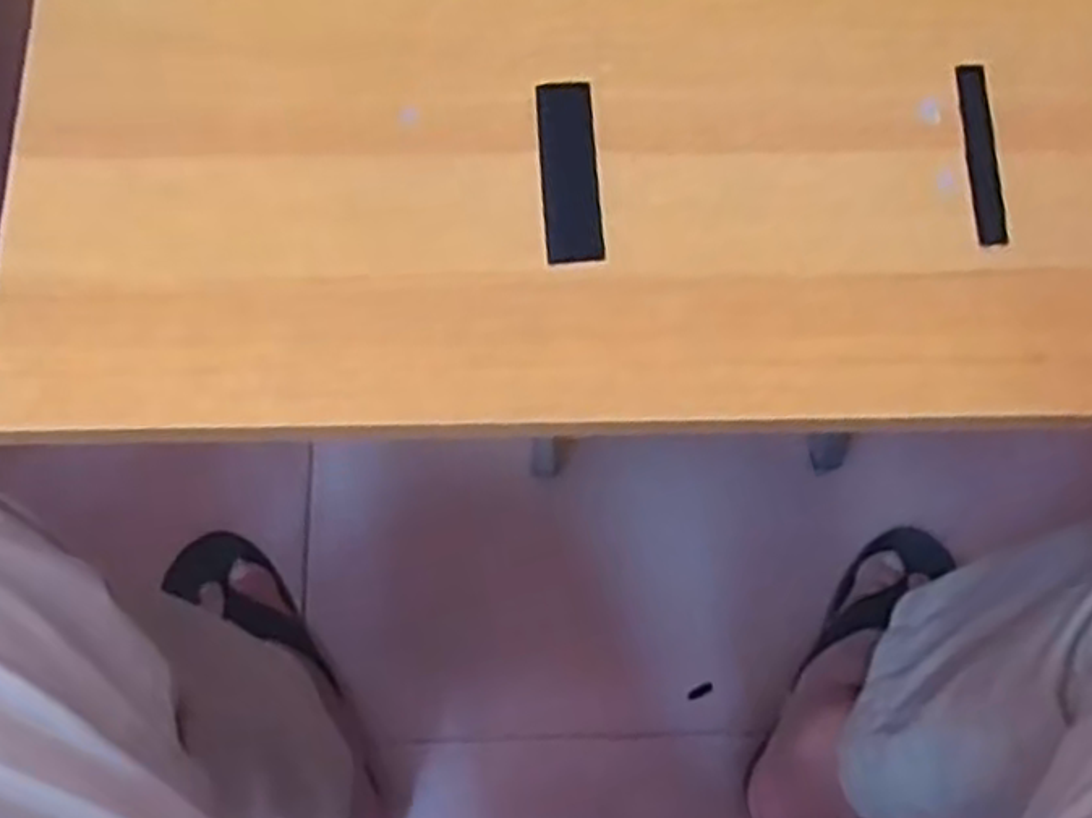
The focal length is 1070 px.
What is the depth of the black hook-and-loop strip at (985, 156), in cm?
36.9
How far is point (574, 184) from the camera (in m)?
0.362
